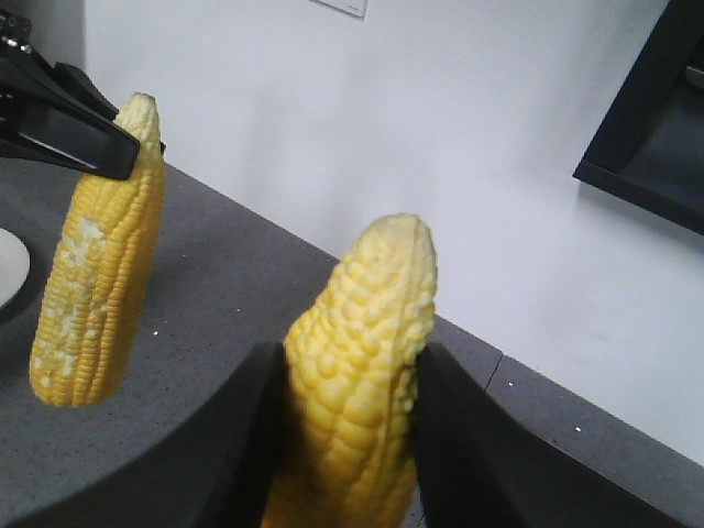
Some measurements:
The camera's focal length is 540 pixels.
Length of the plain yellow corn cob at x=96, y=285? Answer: approx. 17.7 centimetres
